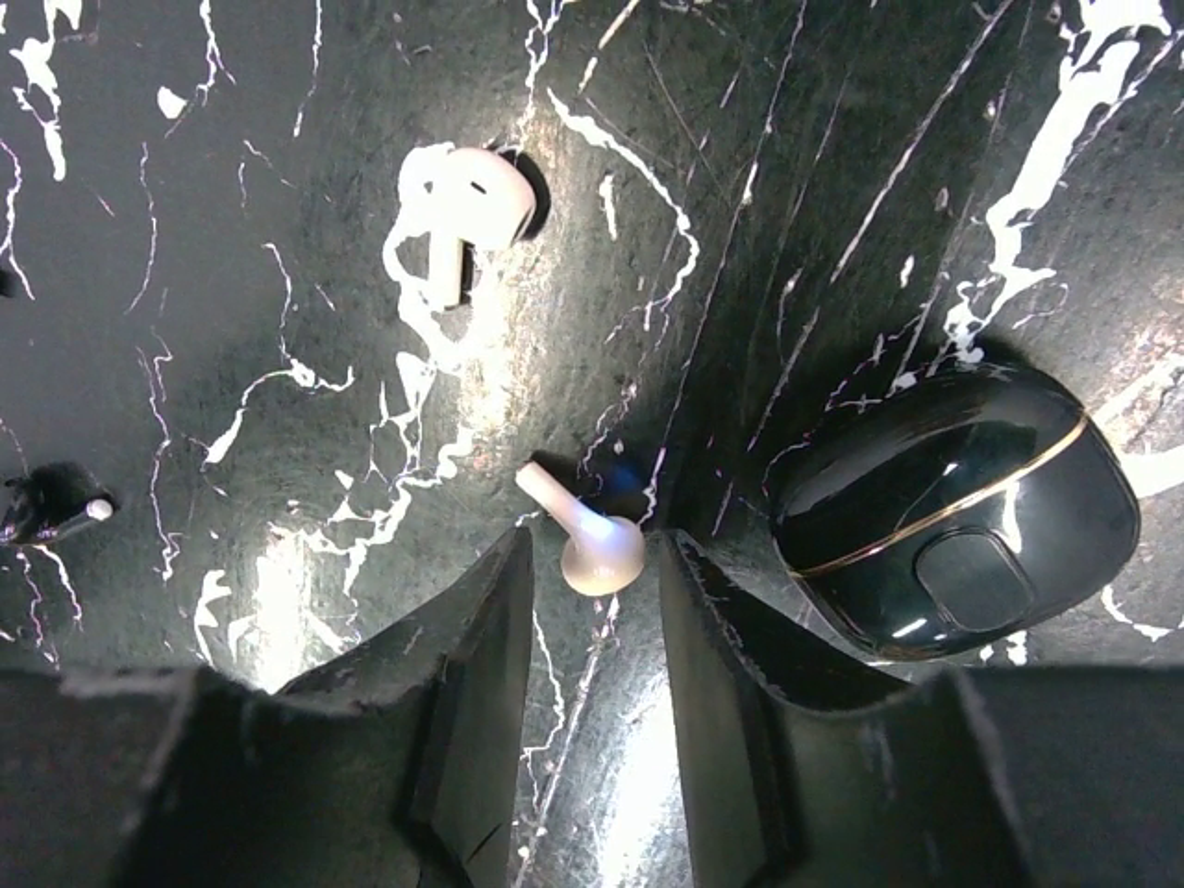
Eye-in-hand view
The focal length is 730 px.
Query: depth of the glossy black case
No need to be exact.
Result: about 11 cm
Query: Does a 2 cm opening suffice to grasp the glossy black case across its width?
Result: nope
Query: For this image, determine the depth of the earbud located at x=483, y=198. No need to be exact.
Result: about 12 cm
